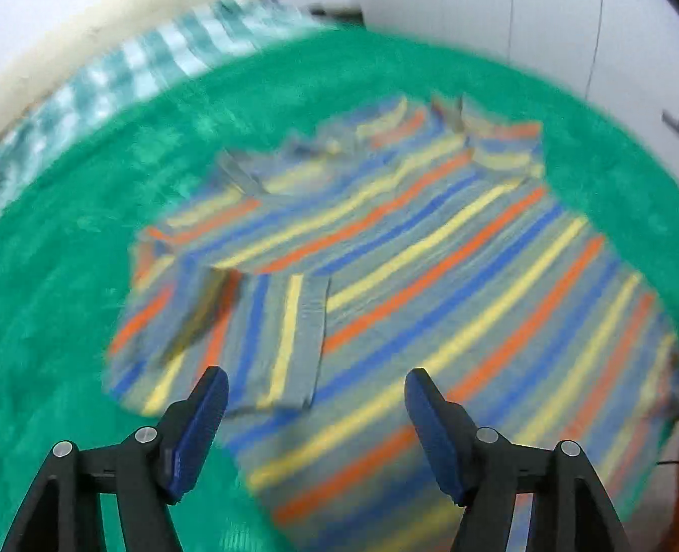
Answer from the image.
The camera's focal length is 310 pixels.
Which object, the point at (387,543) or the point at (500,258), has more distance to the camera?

the point at (500,258)

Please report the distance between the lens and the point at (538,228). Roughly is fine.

about 252 mm

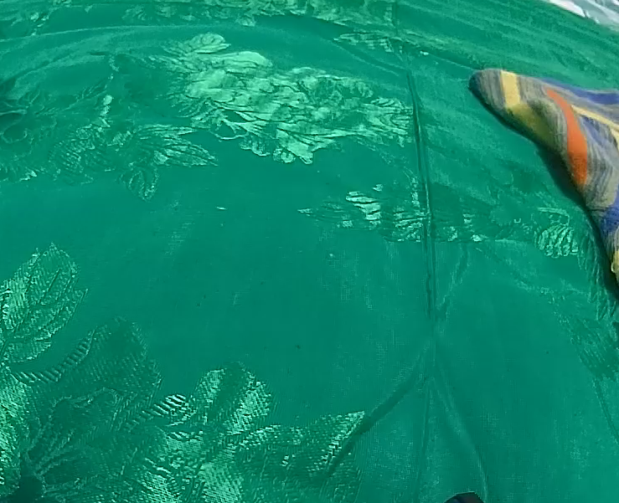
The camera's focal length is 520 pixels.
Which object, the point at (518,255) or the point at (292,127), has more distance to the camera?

the point at (292,127)

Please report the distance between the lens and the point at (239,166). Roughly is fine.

about 170 mm

